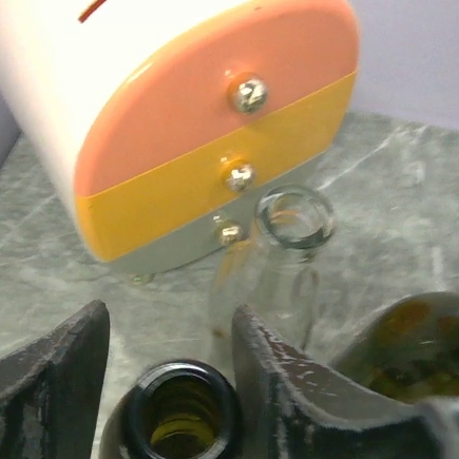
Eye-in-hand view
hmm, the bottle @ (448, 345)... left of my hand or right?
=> right
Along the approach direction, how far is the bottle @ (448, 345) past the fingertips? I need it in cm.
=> 0.9 cm
